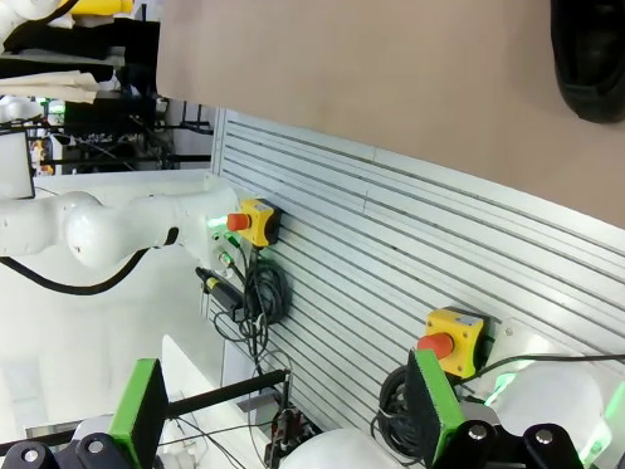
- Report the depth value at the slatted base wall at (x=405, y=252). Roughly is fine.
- approx. 71 centimeters
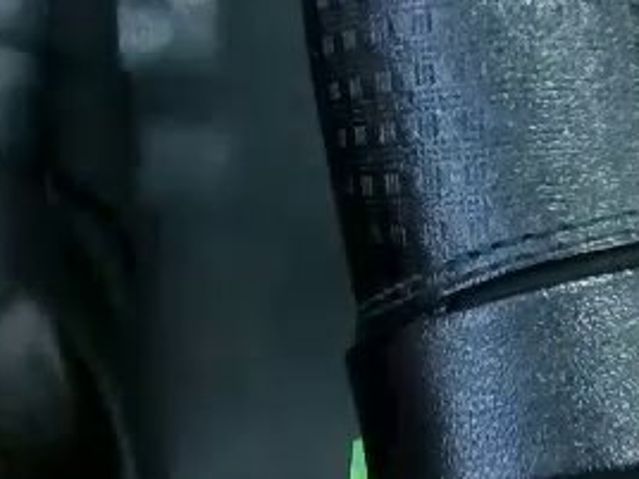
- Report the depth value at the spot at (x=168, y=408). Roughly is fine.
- approx. 24 centimeters
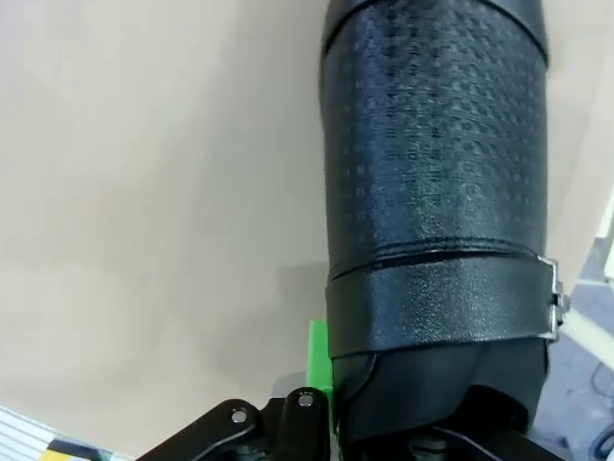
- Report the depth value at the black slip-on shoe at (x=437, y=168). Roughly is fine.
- approx. 10 centimeters
